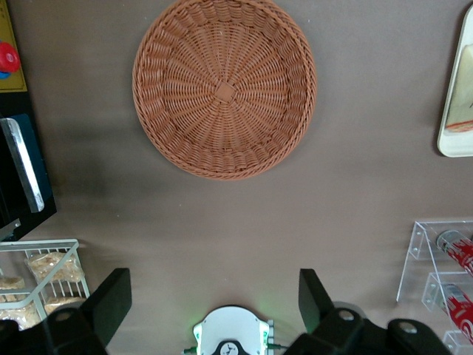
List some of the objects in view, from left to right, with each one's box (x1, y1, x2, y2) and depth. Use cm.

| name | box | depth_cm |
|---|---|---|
| clear acrylic can rack | [0, 239, 89, 320] | 63.8 |
| black toaster oven | [0, 0, 56, 241] | 48.4 |
| packaged bread | [25, 252, 84, 283] | 60.8 |
| packaged bread | [44, 297, 86, 315] | 64.4 |
| round wicker basket | [133, 0, 316, 180] | 49.4 |
| clear acrylic can rack | [396, 220, 473, 355] | 65.5 |
| red soda can | [436, 230, 473, 276] | 57.4 |

